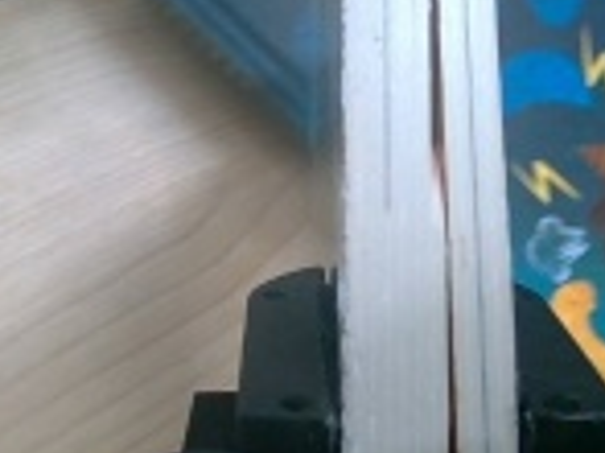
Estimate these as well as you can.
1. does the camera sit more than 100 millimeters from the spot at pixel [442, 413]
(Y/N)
N
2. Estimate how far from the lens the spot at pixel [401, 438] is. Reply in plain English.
It's 79 millimeters away.
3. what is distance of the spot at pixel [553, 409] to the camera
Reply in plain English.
About 79 millimeters from the camera.
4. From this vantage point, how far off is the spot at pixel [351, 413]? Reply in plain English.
Around 79 millimeters.
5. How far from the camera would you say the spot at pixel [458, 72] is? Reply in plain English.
Depth: 93 millimeters.
